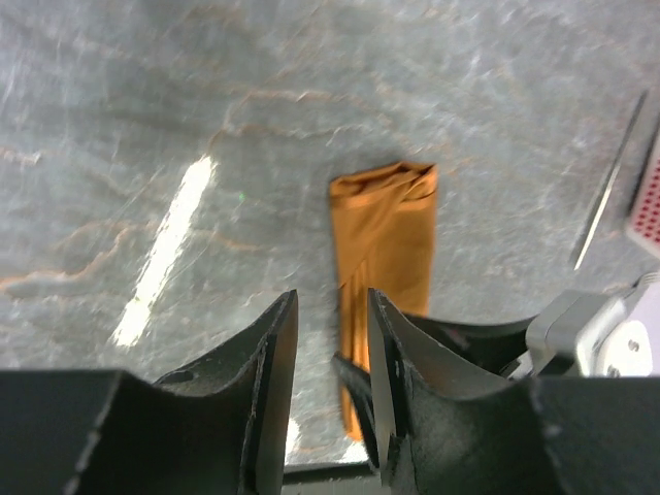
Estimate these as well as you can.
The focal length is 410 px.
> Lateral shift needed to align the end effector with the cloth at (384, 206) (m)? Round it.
It comes to 0.04 m to the right.
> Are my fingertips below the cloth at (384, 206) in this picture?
Yes.
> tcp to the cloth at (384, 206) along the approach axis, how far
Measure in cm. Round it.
Roughly 12 cm ahead of the tips.
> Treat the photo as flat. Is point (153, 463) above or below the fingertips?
In the photo, point (153, 463) is below the fingertips.
